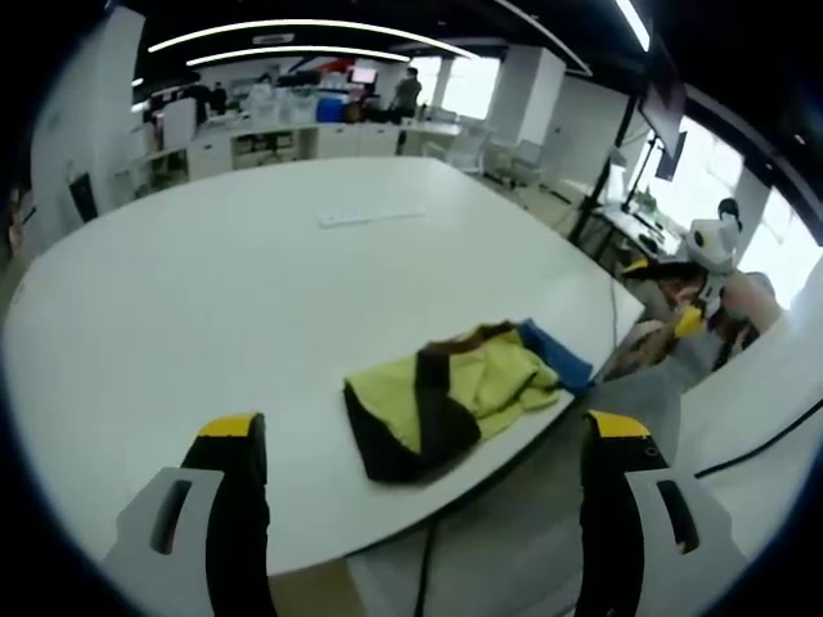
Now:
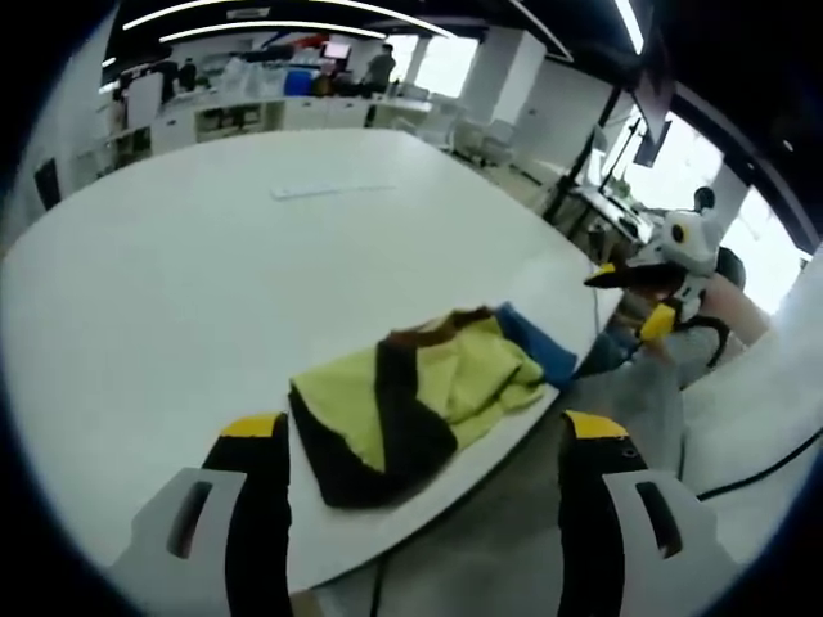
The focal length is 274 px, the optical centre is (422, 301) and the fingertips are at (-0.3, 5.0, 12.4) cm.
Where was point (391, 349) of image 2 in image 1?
[428, 356]
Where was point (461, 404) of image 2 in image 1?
[485, 402]
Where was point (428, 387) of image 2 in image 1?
[458, 387]
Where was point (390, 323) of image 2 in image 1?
[425, 335]
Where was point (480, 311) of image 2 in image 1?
[503, 325]
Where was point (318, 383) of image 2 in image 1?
[367, 381]
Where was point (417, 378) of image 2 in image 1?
[449, 379]
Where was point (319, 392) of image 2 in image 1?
[368, 389]
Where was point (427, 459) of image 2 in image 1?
[455, 446]
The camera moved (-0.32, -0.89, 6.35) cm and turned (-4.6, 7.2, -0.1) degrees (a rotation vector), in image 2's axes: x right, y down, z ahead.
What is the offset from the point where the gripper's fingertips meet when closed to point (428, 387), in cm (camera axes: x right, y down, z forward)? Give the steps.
Match in image 1: (458, 387)
Lens distortion: small
With the camera's turn undone = (458, 387) rotated by (4.6, -7.2, 0.1) degrees = (423, 363)
Shift in y = 363 − 387 = -24 px
Pixels from centre = 363 − 301 = 62 px
Depth = (focal length × move down − pixels from centre × move ahead) / shift = (274 × (-0.89) − 62 × 6.35) / (-24) = (-243.86 − 393.7) / (-24) = -637.56 / (-24) = 26.6 cm
Right of the camera ≈ 0.6 cm
Down from the camera ≈ 8.7 cm
Offset = (right, down, depth) − fingertips = (0.6, 8.7, 26.6) − (-0.3, 5.0, 12.4) = (0.9, 3.7, 14.2) cm
If I closed now, would that point be between the fingertips? no
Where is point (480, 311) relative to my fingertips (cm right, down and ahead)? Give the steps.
Match in image 1: (503, 325)
Lens distortion: too large to triangulate
Depth by eye ≈ 33.4 cm
Right of the camera ≈ 7.2 cm
Down from the camera ≈ 1.3 cm
Offset = (right, down, depth) − fingertips = (7.2, 1.3, 33.4) − (-0.3, 5.0, 12.4) = (7.5, -3.7, 21.0) cm
If I closed now, would that point be between the fingertips? no
